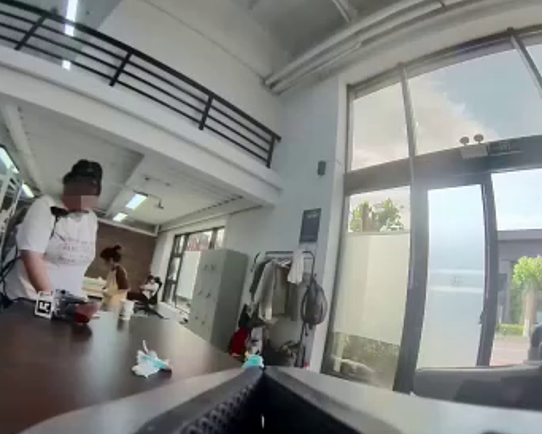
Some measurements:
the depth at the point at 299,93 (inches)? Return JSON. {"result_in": 154.4}
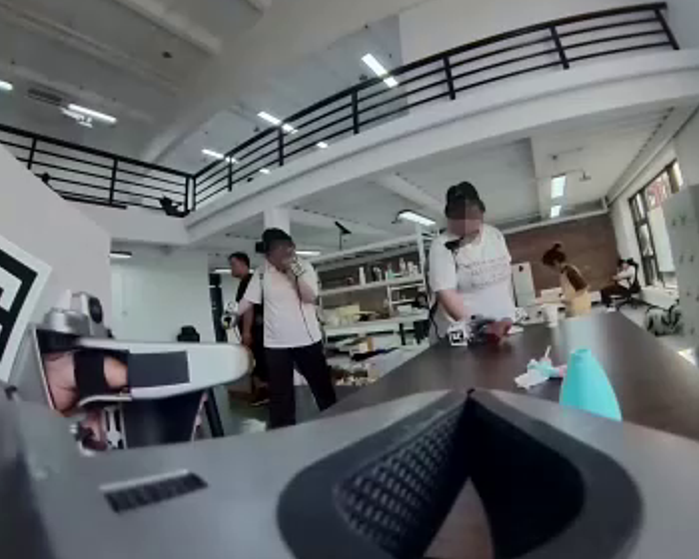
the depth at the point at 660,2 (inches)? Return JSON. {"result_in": 43.2}
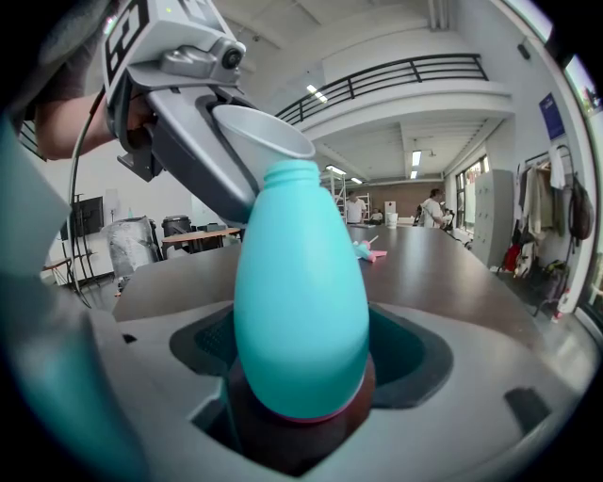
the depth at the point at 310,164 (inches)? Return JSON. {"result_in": 2.4}
